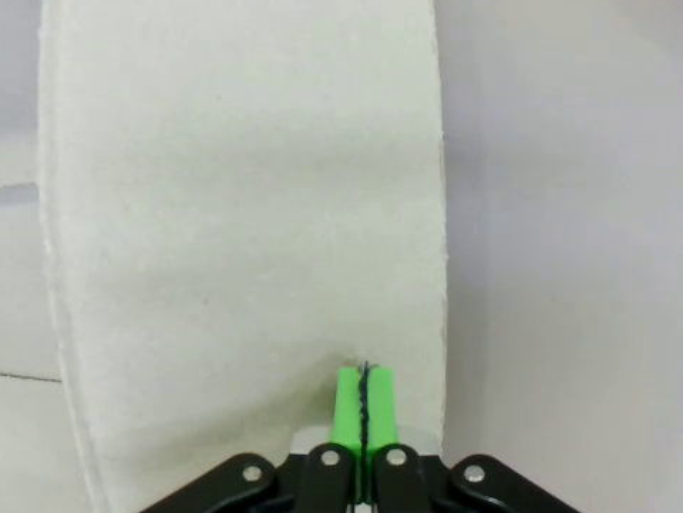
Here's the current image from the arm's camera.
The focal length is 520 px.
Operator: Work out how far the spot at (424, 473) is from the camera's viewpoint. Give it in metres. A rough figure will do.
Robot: 0.10 m from the camera.
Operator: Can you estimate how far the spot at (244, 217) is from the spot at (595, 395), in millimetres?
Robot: Best guess: 189 mm.
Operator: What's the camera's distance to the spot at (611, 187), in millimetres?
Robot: 204 mm.
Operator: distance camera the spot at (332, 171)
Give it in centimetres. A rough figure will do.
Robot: About 13 cm.
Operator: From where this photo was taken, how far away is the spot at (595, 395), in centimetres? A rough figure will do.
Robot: 22 cm, roughly.
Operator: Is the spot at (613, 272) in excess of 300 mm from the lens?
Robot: No.
